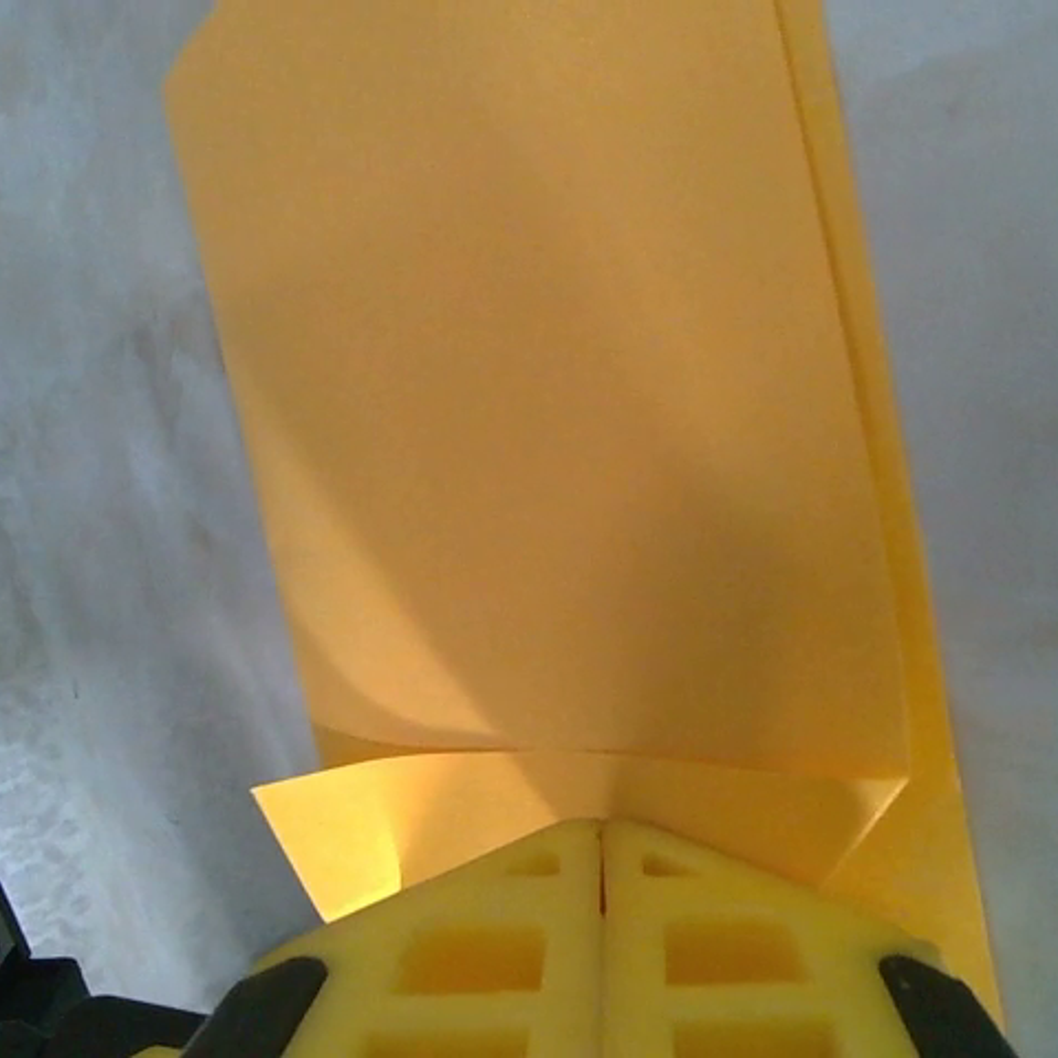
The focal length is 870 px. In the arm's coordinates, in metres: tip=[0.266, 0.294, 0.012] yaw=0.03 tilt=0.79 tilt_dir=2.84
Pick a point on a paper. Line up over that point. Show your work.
Paper: pixel (552, 397)
Where the gripper would land: (613, 857)
Gap right in the picture ≈ -0.008 m
Gap up in the picture ≈ 0.049 m
Picture right, in the arm's axes = (cos(yaw), sin(yaw)) = (cos(0.03), sin(0.03)) = (1.000, 0.030)
Picture up, in the arm's axes = (-sin(yaw), cos(yaw)) = (-0.030, 1.000)
Move = gap right * picture right + gap up * picture up = -0.008 * (1.000, 0.030) + 0.049 * (-0.030, 1.000) = (-0.009, 0.049) m
New position = tip + move = (0.266, 0.294) + (-0.009, 0.049) = (0.257, 0.343) m
Distance to move = sqrt((-0.009)^2 + 0.049^2) = 0.050 m
Lined up to begin with (within 0.02 m)? 0.050 >= 0.02, so no
